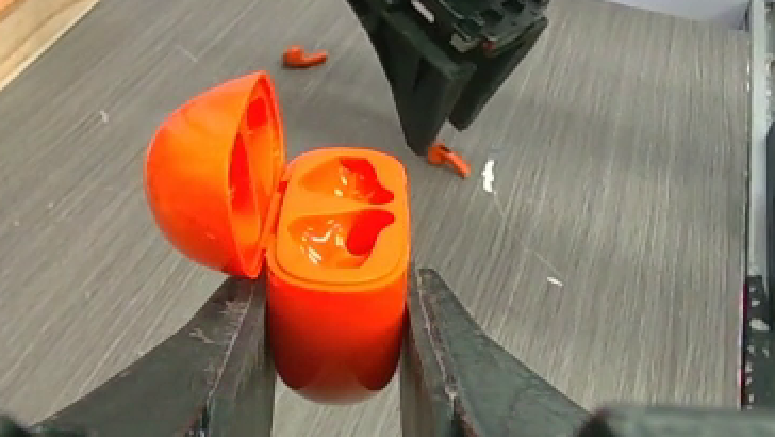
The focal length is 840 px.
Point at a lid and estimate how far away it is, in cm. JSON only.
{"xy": [218, 154], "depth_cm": 11.2}
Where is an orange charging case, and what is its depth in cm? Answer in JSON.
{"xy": [322, 218], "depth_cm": 12.5}
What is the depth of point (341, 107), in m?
0.559
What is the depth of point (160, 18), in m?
0.639
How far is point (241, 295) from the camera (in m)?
0.122
